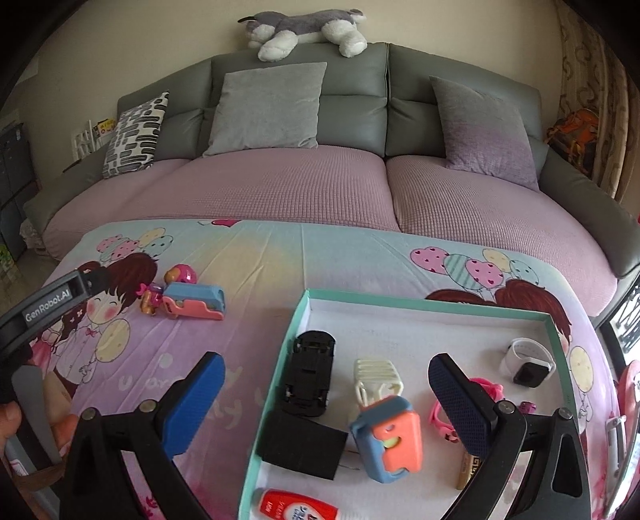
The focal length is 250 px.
Where along the depth axis is the point at 203,245, counting from the camera? Answer in inches. Answer in JSON.
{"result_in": 13.4}

Which of the two, the point at 530,282 or the point at 459,159, is further from the camera? Answer in JSON.
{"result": "point at 459,159"}

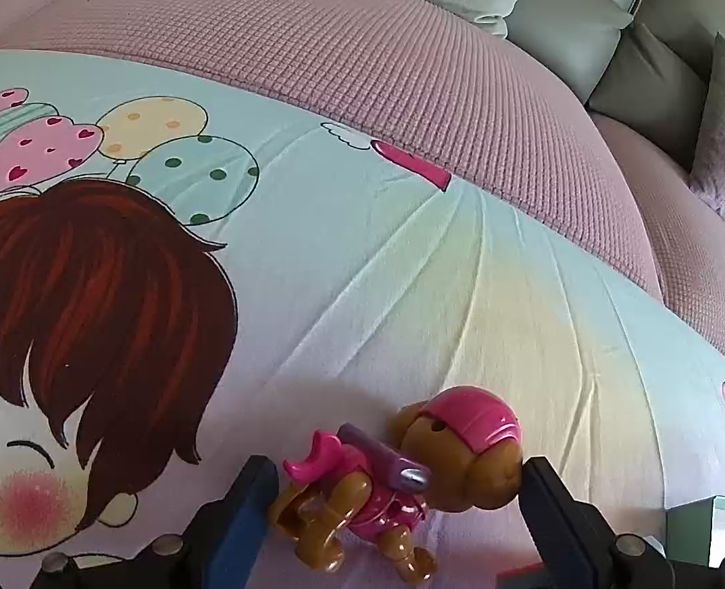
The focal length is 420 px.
Where along the depth axis is the point at 431,503, counting from the camera? Answer in inches. Answer in JSON.
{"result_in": 3.9}

Which of the two, the point at 450,296 or the point at 233,406, is further from the camera? Answer in JSON.
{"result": "point at 450,296"}

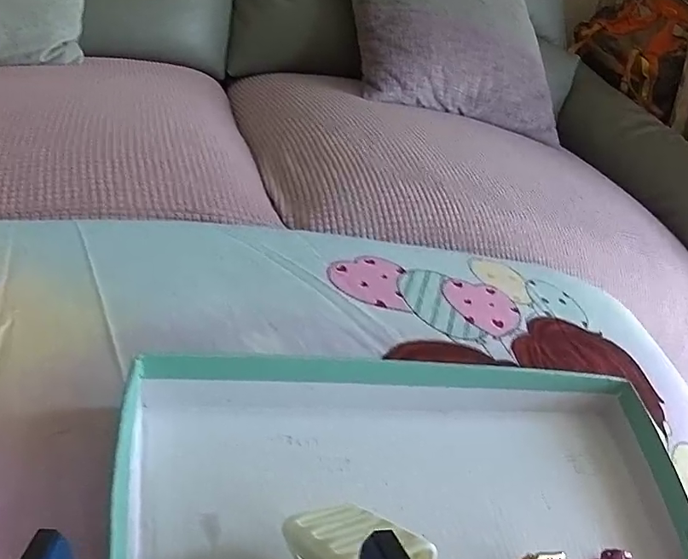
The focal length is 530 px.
Where along the depth axis is the point at 633,521, counting from the camera? Answer in inches. Answer in JSON.
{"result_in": 9.7}

Which of the two, the point at 109,247 or the point at 323,517, is further from the camera? Answer in JSON.
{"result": "point at 109,247"}

